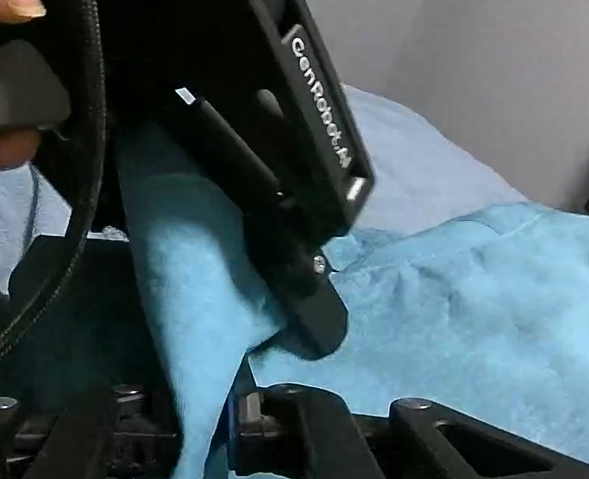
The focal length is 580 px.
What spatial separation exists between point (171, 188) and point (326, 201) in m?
0.045

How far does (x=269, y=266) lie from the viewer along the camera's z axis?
0.184m

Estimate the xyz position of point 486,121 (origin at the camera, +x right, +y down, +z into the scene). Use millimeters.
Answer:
(799, -470, 2299)

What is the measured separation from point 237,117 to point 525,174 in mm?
2246

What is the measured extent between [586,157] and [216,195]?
218.0cm

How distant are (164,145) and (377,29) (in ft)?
7.884

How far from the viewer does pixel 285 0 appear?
0.443 feet

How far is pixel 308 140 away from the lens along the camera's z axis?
0.148m

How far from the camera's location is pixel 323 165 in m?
0.152

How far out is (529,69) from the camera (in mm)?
2167

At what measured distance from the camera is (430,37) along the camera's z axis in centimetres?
246.4

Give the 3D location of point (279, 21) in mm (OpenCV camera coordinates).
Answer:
(-3, -53, 138)

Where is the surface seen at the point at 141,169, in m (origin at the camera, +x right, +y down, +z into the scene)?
(-0.045, -0.021, 0.169)

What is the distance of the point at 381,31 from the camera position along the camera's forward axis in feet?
7.863

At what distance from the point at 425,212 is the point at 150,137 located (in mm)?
667

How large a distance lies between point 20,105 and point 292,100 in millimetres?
72

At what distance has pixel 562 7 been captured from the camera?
80.59 inches

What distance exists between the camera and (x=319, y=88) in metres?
0.146
